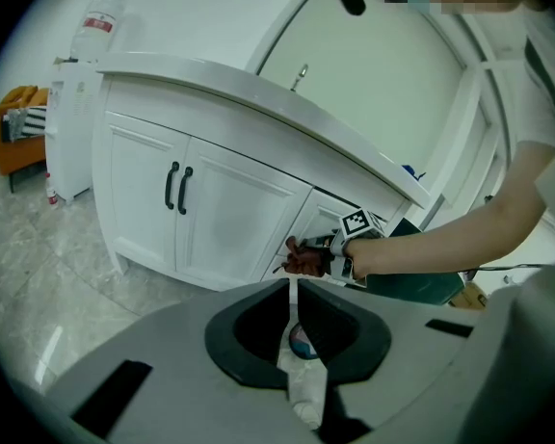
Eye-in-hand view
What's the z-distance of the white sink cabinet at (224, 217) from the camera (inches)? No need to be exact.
approximately 14in
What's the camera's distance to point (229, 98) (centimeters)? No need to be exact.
approximately 21cm
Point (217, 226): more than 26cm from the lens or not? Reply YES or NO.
YES
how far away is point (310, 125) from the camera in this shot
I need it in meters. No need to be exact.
approximately 0.21m
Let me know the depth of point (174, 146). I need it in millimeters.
approximately 251mm
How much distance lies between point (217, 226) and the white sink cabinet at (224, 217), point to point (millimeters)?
approximately 36mm
